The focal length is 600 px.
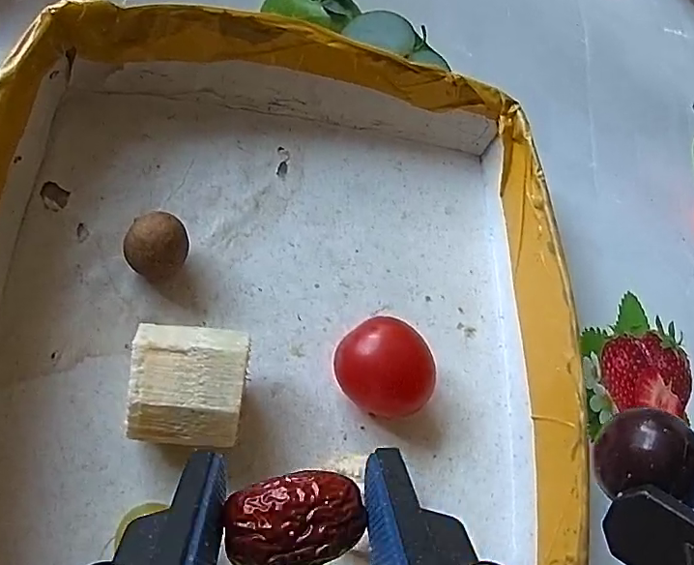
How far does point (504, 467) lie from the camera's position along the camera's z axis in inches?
7.76

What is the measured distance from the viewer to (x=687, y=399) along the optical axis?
0.242 meters

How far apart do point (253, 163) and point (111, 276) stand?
6.8cm

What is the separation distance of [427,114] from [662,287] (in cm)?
14.4

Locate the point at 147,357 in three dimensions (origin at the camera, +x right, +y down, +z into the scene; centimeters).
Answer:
(-5.2, 2.0, 14.9)

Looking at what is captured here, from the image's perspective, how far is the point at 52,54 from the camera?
0.176 metres

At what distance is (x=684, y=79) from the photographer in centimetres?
31.9

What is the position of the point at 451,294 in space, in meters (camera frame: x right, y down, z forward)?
(0.039, 0.004, 0.220)

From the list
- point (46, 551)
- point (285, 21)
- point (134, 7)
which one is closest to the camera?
point (46, 551)

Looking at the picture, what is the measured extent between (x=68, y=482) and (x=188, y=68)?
15.0cm

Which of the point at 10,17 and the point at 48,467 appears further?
the point at 10,17

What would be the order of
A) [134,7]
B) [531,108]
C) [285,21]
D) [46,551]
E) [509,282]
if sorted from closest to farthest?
[46,551], [134,7], [285,21], [509,282], [531,108]

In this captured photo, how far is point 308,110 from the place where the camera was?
229mm

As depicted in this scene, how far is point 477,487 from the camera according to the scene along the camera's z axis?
7.55 inches

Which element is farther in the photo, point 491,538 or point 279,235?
point 279,235

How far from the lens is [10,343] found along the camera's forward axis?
0.542 feet

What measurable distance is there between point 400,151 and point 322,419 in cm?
11.4

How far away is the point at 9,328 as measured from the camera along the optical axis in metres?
0.167

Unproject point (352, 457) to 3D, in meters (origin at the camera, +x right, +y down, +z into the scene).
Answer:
(0.002, 0.052, 0.174)

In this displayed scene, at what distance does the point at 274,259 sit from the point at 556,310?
0.321ft

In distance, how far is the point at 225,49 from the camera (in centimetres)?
20.3

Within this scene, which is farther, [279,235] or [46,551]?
[279,235]

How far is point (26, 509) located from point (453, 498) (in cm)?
13.7
